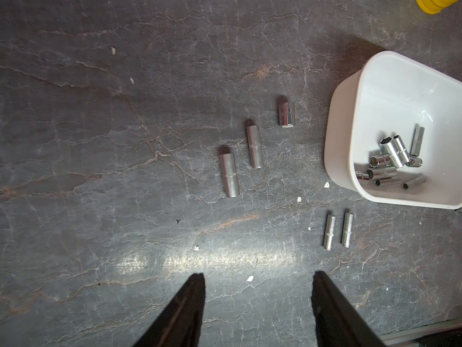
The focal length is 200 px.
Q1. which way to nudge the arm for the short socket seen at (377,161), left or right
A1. Should be right.

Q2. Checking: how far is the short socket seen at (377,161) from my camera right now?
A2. 29cm.

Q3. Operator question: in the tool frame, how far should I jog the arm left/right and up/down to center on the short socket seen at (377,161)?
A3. The gripper should go 18cm to the right and 3cm down.

